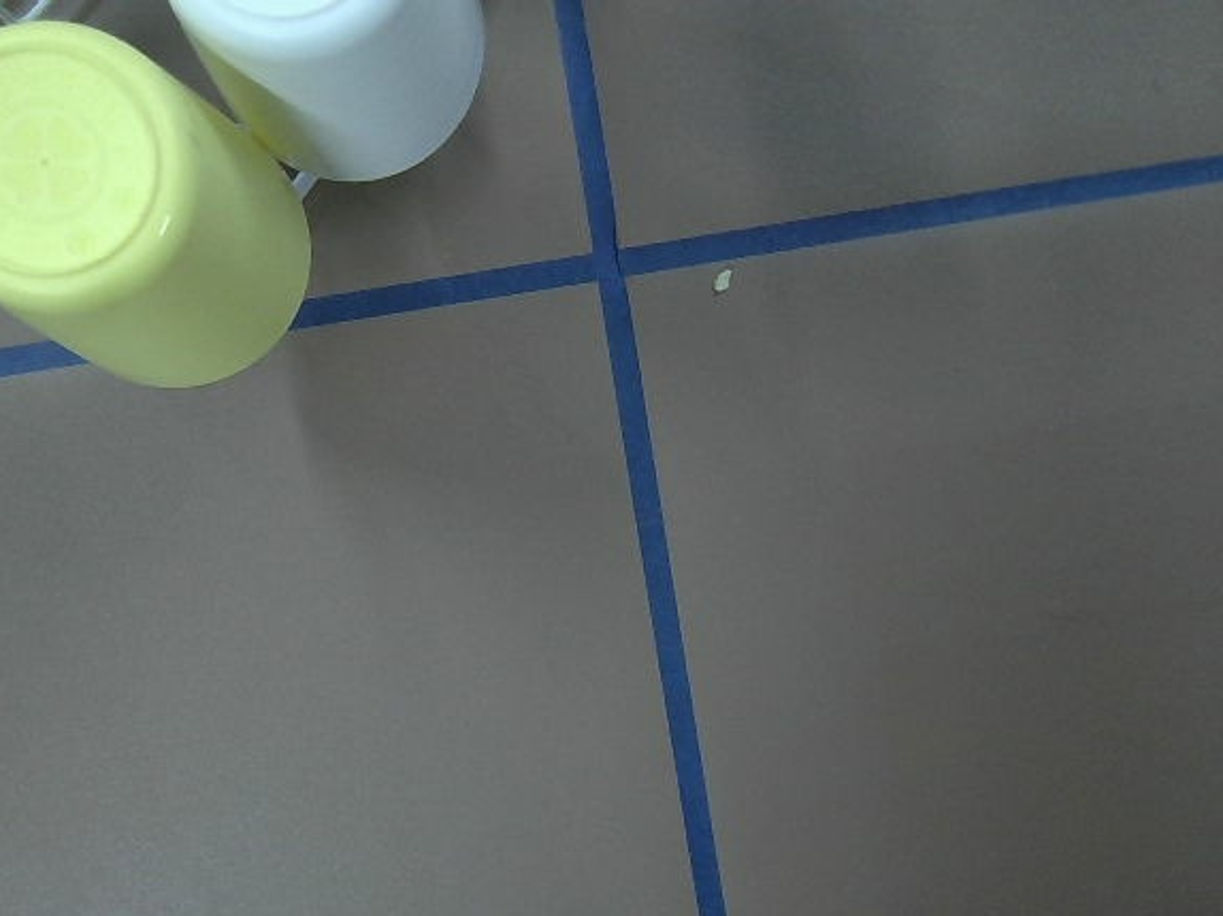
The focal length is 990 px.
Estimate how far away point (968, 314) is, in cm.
35.8
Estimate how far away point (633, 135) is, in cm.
35.1
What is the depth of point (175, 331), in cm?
22.9
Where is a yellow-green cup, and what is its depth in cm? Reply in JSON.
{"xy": [79, 186], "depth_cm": 19.3}
